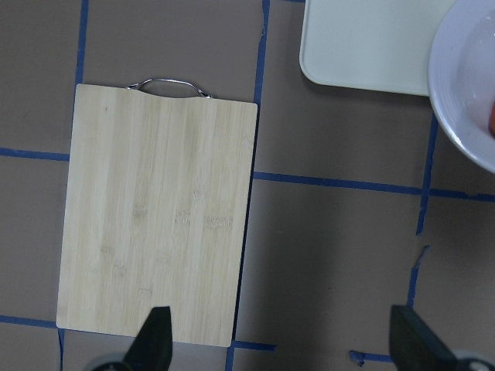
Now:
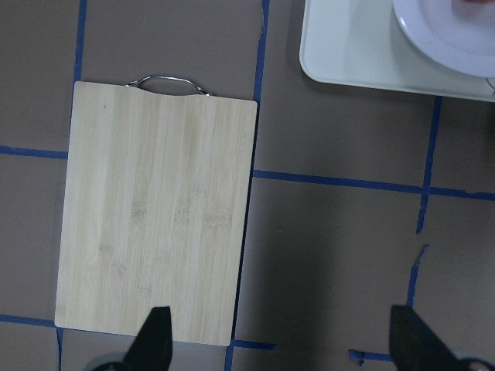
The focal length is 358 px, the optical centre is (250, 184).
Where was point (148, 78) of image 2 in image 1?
[149, 80]
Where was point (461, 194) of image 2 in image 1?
[460, 195]
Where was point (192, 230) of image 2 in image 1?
[192, 232]
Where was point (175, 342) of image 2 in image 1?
[175, 342]
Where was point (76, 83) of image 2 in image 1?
[78, 85]
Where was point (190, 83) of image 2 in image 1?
[191, 85]
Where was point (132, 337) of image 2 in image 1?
[132, 338]
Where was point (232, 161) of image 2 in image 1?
[232, 163]
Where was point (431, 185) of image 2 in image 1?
[431, 186]
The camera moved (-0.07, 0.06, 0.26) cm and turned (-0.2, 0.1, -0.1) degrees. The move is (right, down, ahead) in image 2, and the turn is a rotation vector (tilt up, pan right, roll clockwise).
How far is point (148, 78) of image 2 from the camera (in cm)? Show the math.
Match in image 1: (149, 80)
Lens distortion: small
Without the rotation = (149, 80) rotated by (0.2, -0.1, 0.1) degrees = (148, 78)
Parallax in x = 148 − 148 = 0 px, too small to triangulate
Depth by eye ≈ 47.1 cm
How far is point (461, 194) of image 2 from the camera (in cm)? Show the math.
Match in image 1: (460, 195)
Lens distortion: small
Without the rotation = (460, 195) rotated by (0.2, -0.1, 0.1) degrees = (459, 194)
Parallax in x = 459 − 461 = -2 px, too small to triangulate
Depth by eye ≈ 47.9 cm
